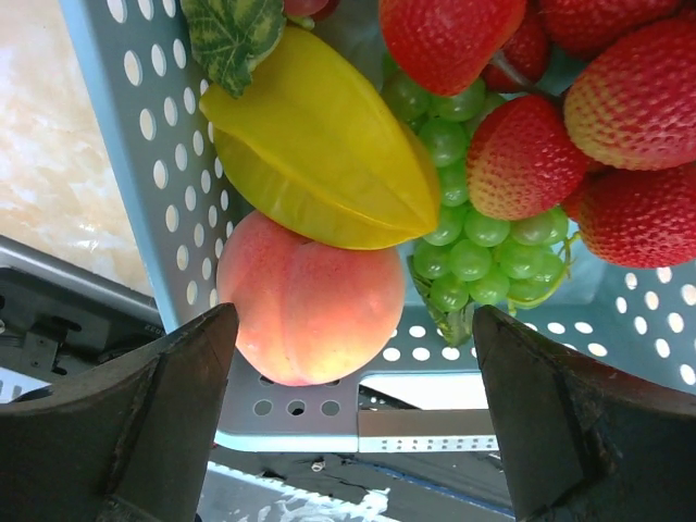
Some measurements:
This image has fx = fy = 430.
To move the light blue basket located at (624, 318) off the picture by the shortest route, should it be slid right or left?

right

Would a small rightward step of the gripper, as seen by the wrist camera, shrink its side-to-side gap to the red strawberry located at (525, 165)?

yes

